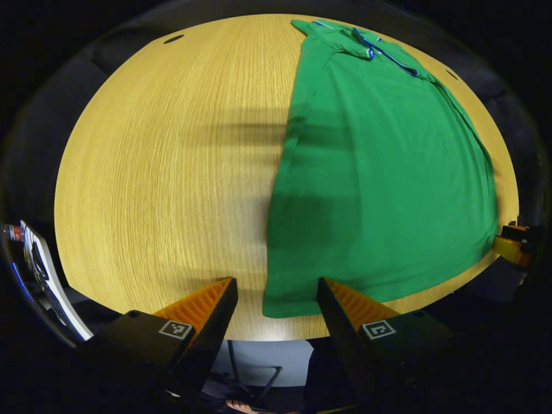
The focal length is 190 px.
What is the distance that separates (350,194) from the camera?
0.484 ft

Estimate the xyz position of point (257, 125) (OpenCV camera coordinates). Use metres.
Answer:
(-0.018, -0.086, 0.155)

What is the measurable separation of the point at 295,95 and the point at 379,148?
0.348ft

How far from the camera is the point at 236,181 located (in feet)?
0.49

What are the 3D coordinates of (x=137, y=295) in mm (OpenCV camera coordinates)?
(-151, 107, 133)

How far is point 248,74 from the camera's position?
165mm

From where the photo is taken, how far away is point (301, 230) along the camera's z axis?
0.472 ft

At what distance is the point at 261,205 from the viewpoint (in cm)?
14.8

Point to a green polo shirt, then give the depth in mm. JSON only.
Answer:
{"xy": [386, 184], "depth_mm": 150}

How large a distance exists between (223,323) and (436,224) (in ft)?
0.76

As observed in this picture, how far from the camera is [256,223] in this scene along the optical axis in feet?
0.48

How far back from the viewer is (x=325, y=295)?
0.396 feet

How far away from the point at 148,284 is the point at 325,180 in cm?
20.4

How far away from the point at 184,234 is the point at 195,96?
169mm

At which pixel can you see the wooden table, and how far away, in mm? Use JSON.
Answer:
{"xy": [163, 172], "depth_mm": 147}

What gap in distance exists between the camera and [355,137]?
15.4cm
